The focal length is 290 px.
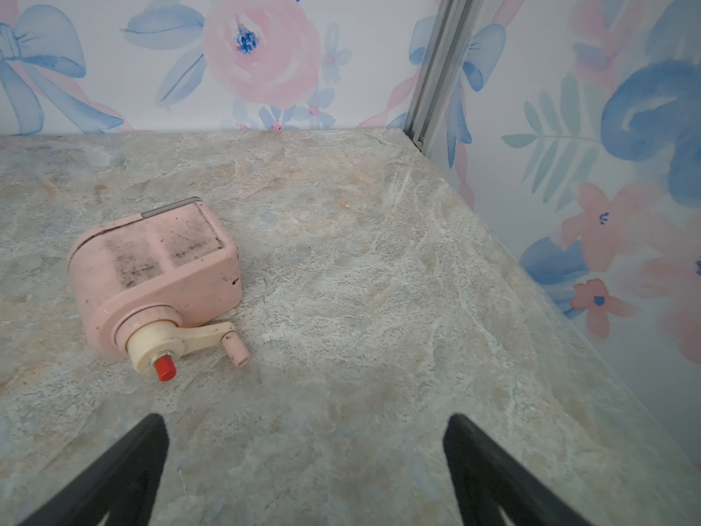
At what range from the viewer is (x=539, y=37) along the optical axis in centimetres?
32.2

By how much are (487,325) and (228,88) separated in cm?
38.7

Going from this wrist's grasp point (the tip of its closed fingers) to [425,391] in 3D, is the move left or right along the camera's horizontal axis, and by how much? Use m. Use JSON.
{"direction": "right", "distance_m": 0.061}

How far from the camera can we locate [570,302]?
0.305 meters

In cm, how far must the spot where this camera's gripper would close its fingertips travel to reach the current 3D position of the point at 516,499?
5.5

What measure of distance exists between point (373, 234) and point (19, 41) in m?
0.419

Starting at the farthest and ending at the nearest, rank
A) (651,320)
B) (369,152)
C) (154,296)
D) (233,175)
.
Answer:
(369,152) → (233,175) → (651,320) → (154,296)

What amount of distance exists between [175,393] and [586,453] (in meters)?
0.254

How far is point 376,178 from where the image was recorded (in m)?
0.365

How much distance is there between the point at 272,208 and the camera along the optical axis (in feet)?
0.949

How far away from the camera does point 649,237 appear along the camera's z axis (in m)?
0.253

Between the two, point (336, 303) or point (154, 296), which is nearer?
point (154, 296)

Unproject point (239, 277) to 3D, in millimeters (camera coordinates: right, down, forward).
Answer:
(-73, 9, 185)

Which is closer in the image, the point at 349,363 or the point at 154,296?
the point at 154,296

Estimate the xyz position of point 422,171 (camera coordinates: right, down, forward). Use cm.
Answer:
(8.9, -11.0, 39.8)

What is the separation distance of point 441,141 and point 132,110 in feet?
1.400

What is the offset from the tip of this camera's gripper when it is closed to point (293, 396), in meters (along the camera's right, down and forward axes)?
(-0.023, 0.027, 0.086)

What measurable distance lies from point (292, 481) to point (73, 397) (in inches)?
5.27

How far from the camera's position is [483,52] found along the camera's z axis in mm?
383

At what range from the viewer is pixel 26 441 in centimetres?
13.3

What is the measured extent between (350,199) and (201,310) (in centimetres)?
19.9

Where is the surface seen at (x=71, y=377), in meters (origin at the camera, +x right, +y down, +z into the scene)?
(-0.169, 0.065, 0.156)

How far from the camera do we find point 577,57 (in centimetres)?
29.1

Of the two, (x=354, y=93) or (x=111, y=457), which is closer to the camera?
(x=111, y=457)

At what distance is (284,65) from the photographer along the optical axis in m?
0.371

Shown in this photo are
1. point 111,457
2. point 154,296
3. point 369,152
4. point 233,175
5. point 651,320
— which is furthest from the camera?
point 369,152

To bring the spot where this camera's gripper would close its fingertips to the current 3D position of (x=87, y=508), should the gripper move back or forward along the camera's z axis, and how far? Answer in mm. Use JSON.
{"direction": "back", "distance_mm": 47}
